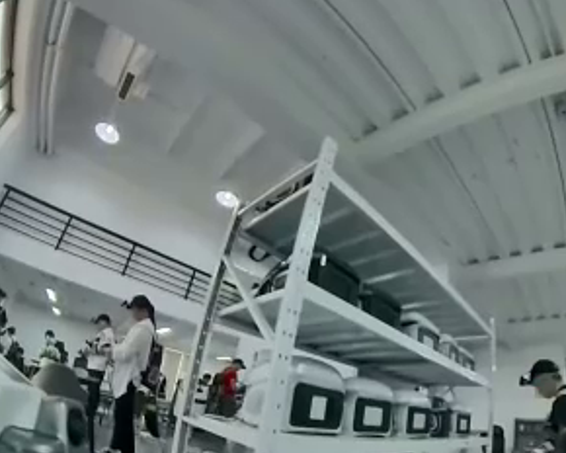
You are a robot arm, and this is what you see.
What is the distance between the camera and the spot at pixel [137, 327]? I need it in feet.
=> 8.4
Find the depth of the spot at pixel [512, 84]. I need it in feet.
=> 4.2
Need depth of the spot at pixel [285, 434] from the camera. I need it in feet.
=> 2.4
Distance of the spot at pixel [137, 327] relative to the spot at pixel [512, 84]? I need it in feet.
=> 10.6
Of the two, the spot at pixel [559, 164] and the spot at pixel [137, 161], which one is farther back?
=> spot at pixel [137, 161]
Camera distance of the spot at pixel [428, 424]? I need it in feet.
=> 3.8
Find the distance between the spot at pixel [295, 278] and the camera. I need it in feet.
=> 2.6
